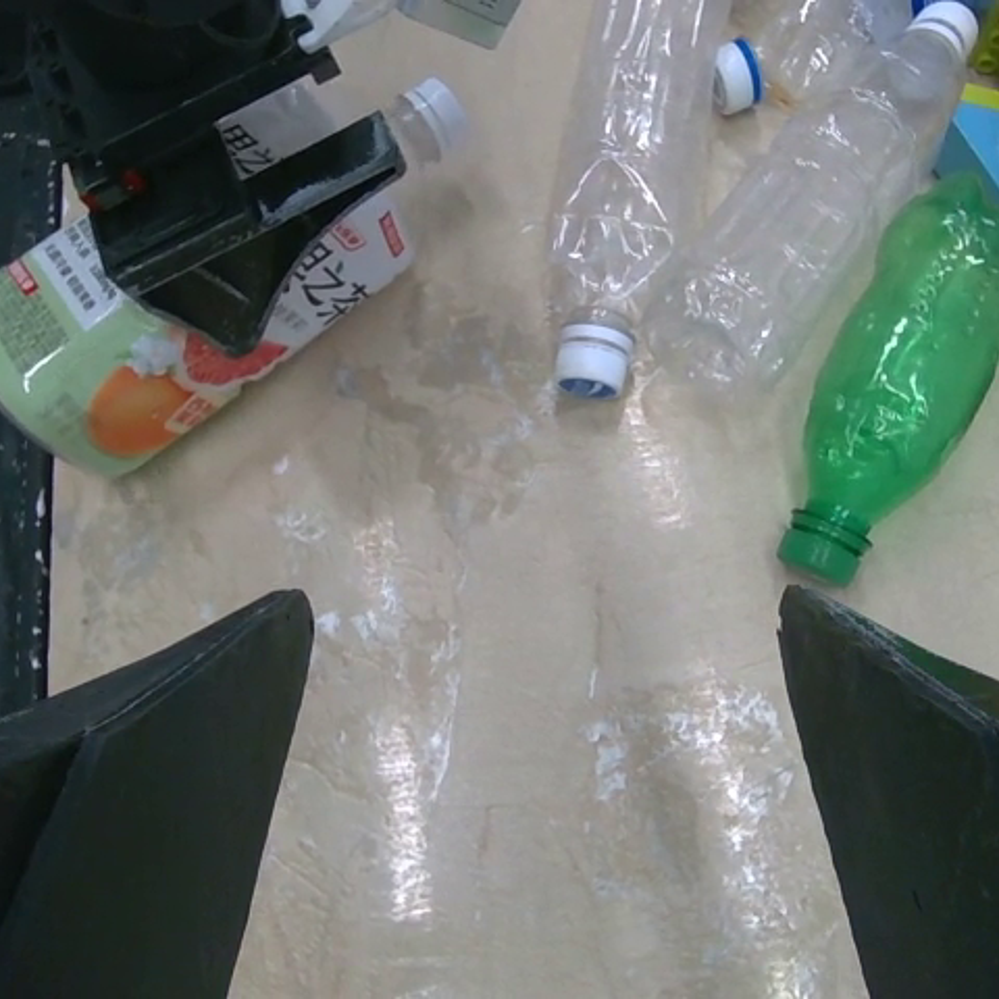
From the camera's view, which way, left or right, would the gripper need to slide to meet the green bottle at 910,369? right
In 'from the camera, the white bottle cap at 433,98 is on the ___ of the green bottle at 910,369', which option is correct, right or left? left
